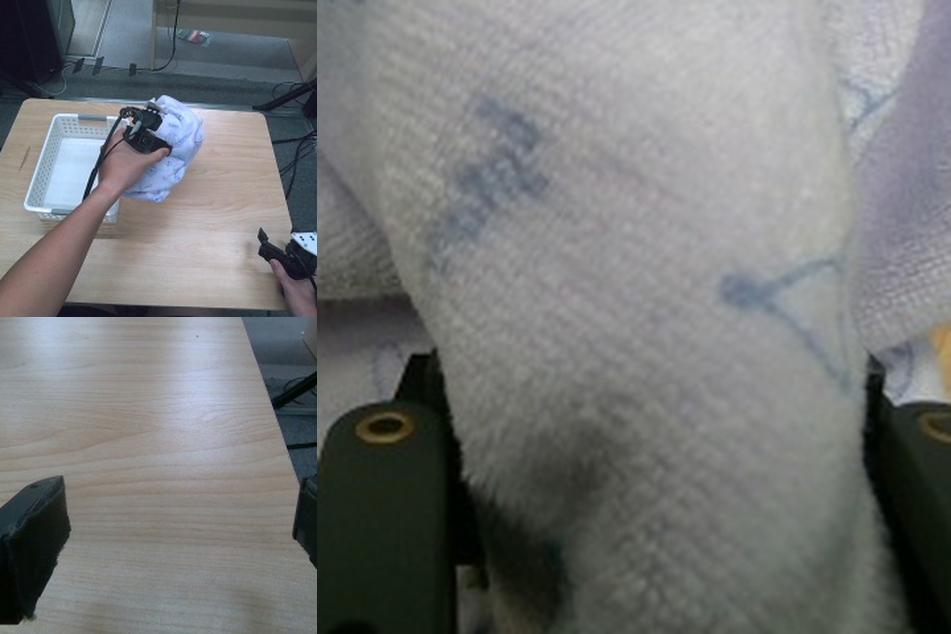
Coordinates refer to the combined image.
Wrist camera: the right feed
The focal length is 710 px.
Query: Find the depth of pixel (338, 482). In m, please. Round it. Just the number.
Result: 0.07
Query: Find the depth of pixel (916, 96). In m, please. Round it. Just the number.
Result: 0.08
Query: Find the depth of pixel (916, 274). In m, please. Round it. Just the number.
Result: 0.09
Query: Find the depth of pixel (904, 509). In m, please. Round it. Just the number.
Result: 0.07
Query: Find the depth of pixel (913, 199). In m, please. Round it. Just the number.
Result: 0.08
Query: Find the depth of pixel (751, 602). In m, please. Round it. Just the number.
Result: 0.05
